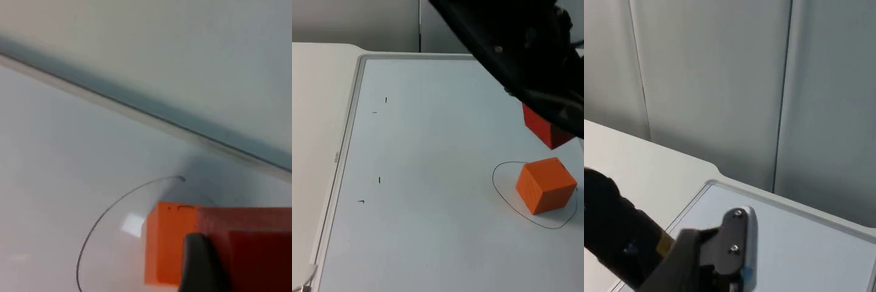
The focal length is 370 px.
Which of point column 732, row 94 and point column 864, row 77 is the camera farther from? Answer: Point column 732, row 94
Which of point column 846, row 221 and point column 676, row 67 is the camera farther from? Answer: Point column 676, row 67
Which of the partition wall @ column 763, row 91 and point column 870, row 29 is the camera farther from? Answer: The partition wall @ column 763, row 91
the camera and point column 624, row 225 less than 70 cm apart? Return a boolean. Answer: True
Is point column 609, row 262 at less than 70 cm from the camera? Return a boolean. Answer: True
